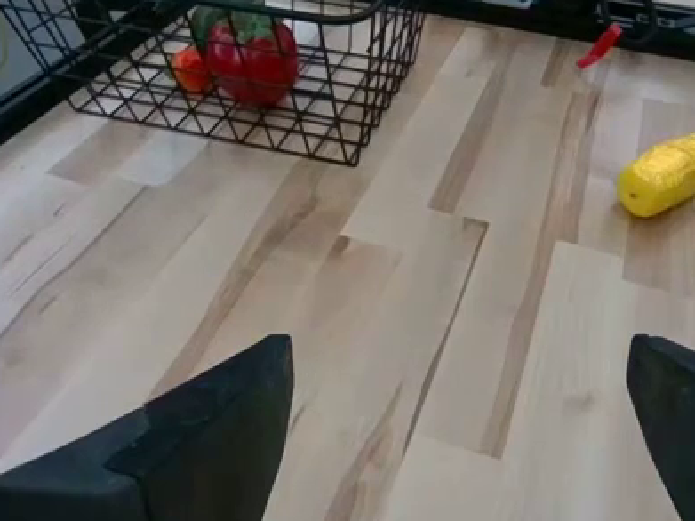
The distance from the camera to pixel <347, 246> is 36.3 centimeters.
The distance from the camera to pixel <119, 192> is 40.8 centimeters.
The distance from the camera to pixel <694, 70> is 49.1 centimeters.
The distance from the camera to pixel <112, 157> is 43.5 centimeters.
The distance from the camera to pixel <637, 132> is 43.0 centimeters.
The distance from the camera to pixel <256, 157> is 42.8 centimeters.
From the viewpoint of this photo, pixel <345, 459> is 27.1 centimeters away.
The direct distance between pixel <112, 157> and pixel <637, 132> works out to 39.7 centimeters.
